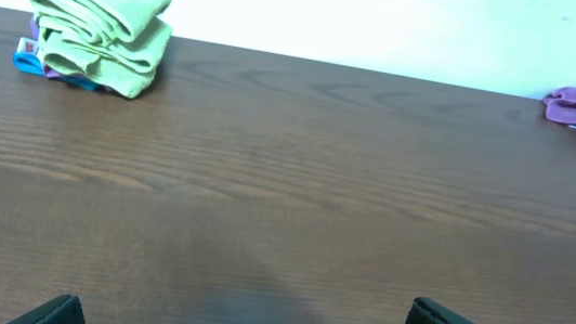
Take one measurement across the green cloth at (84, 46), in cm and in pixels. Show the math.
Real span ≈ 13.1 cm
Edge pixels: (40, 46), (165, 46)
Span in pixels = 165 − 40 = 125 px
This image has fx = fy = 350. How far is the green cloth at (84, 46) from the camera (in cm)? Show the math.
Distance from the camera = focal length × real span ÷ span in pixels = 350 × 13.1 ÷ 125 = 36.7 cm
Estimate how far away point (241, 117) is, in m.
0.425
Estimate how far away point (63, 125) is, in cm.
35.5
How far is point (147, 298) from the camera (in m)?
0.240
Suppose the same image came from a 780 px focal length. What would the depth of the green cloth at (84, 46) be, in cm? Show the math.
Distance from the camera = focal length × real span ÷ span in pixels = 780 × 13.1 ÷ 125 = 81.7 cm
